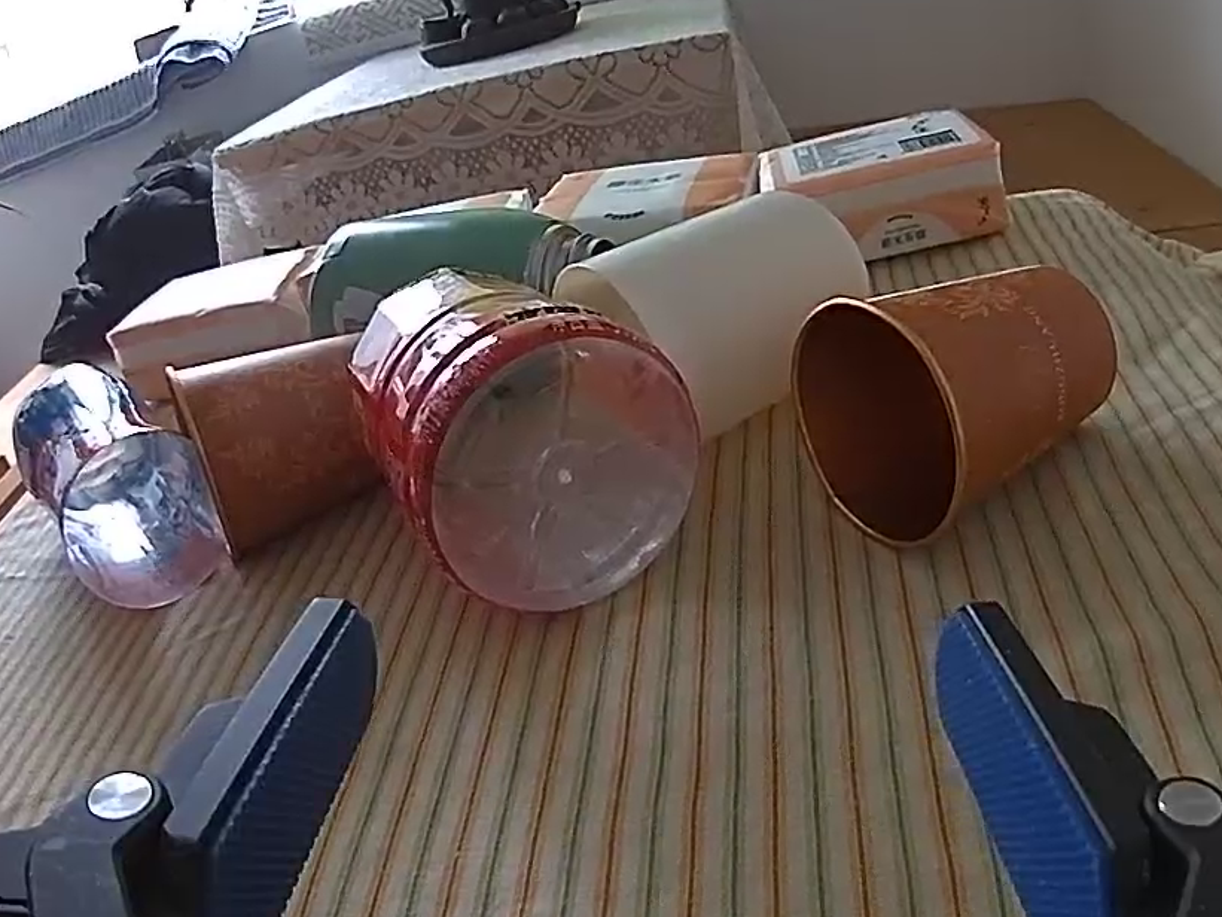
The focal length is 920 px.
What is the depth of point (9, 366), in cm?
215.4
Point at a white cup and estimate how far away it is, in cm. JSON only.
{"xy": [724, 305], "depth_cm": 29.3}
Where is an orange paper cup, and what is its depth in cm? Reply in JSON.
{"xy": [953, 402], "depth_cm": 21.9}
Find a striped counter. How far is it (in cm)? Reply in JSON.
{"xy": [648, 825], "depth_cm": 19.3}
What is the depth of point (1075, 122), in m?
1.557
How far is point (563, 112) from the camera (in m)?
1.076
